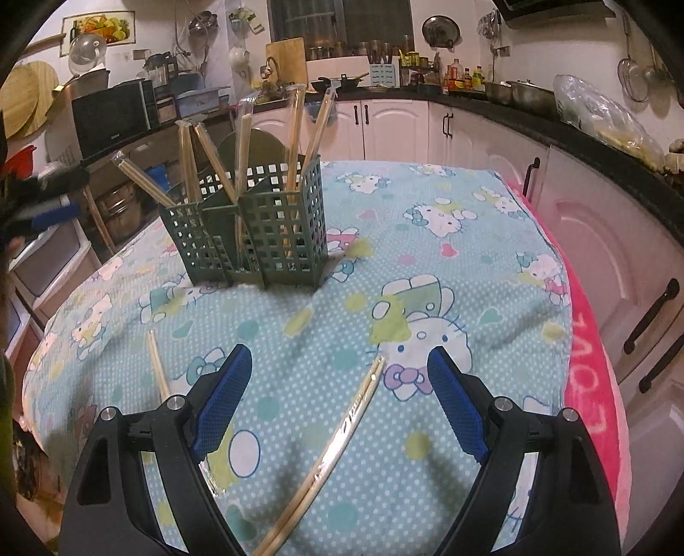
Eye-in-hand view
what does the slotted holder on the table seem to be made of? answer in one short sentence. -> it seems to be made of plastic.
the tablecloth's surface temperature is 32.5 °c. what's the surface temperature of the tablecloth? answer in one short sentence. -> the tablecloth's surface temperature is 32.5 °c.
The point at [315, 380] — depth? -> I'd say 19.4 centimeters.
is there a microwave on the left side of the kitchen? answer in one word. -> yes
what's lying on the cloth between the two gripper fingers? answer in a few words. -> a pair of wrapped chopsticks
